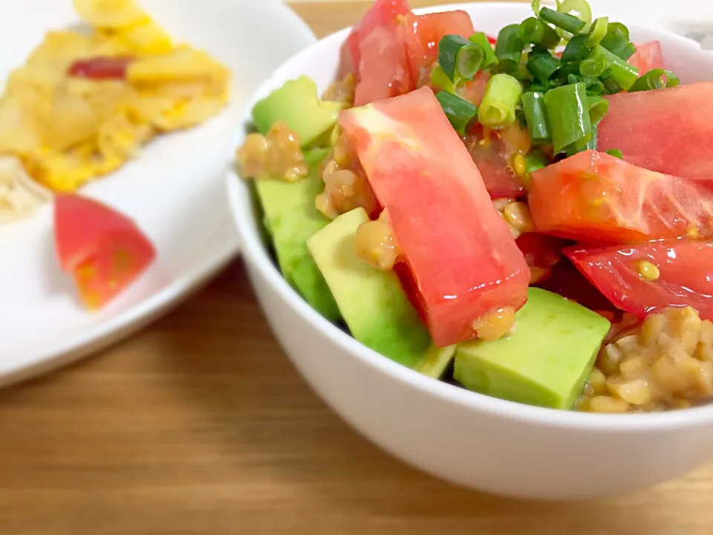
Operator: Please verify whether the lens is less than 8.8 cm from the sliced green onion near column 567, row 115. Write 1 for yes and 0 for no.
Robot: 0
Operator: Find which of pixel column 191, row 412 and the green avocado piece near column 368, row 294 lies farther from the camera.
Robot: Pixel column 191, row 412 is the farther one.
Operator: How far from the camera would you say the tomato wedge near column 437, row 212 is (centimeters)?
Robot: The tomato wedge near column 437, row 212 sits about 19 cm away.
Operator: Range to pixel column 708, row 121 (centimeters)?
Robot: The camera is 20 cm from pixel column 708, row 121.
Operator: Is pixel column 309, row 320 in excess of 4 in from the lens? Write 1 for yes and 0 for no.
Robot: 1
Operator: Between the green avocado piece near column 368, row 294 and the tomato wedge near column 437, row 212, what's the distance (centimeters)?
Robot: The distance is about 2 cm.
